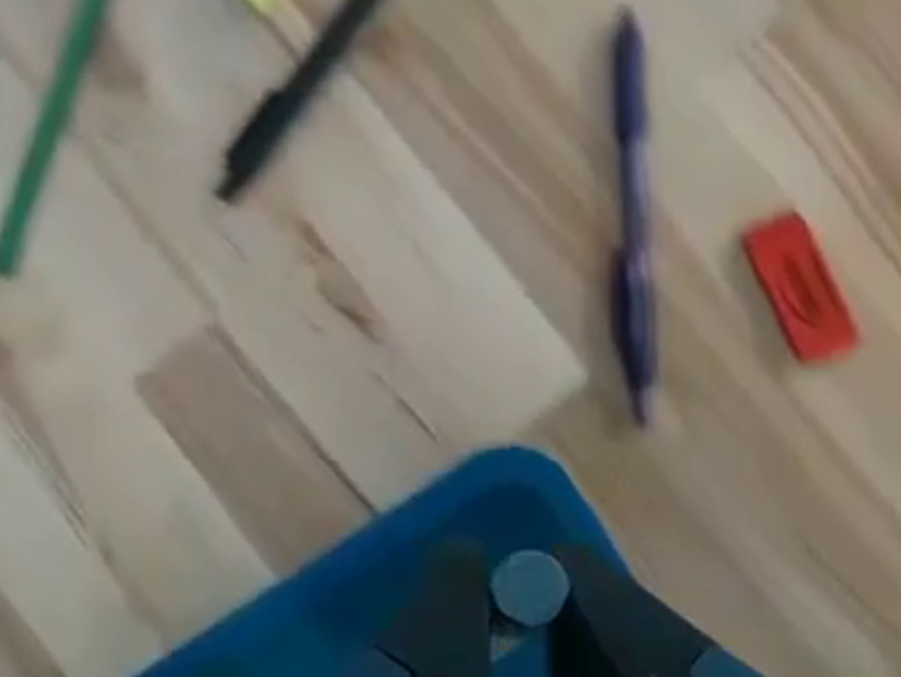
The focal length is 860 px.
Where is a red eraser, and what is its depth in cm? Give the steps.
Location: (823, 334)
Opposite edges: (769, 220), (831, 354)
Size in the image = sqrt((831 - 769)**2 + (354 - 220)**2) = 148 px
Physical size ~ 4.9 cm
Distance = focal length * physical size / size in the image = 860 * 4.9 / 148 = 28.5 cm
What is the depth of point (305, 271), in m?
0.31
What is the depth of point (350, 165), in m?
0.30
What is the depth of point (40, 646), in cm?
31.6
